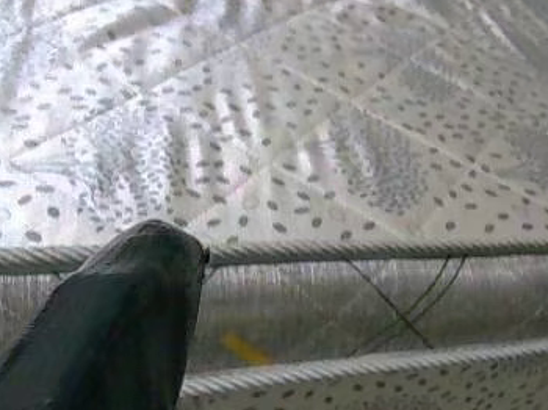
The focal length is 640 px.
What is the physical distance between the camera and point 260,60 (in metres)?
0.479

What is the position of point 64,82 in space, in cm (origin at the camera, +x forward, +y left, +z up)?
(41.7, 12.7, 7.6)

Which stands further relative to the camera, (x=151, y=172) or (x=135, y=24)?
(x=135, y=24)

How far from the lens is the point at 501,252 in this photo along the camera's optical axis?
0.374 m

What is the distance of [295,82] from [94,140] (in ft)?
0.506

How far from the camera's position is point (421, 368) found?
376 mm

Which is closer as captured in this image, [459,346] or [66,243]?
[66,243]

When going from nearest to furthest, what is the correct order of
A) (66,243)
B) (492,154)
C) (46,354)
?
(46,354) < (66,243) < (492,154)

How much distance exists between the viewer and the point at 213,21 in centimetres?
51.0

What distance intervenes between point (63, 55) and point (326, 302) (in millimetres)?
241

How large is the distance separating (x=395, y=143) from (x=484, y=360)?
157mm

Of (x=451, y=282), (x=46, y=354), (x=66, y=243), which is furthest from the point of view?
(x=451, y=282)

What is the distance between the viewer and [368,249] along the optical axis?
1.145 feet

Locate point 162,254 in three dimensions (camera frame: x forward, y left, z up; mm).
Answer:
(89, 15, -7)

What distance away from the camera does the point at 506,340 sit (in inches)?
15.25

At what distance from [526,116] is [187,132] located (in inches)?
10.90

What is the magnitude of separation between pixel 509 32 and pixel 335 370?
1.394 ft

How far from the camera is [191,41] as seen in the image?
0.479 m

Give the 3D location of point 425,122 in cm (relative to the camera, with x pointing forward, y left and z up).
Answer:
(45.9, -11.1, 6.1)

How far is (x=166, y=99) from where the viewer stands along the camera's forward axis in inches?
16.57

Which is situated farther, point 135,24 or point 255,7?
point 255,7

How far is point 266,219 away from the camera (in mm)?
356

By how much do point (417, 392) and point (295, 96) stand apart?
218mm
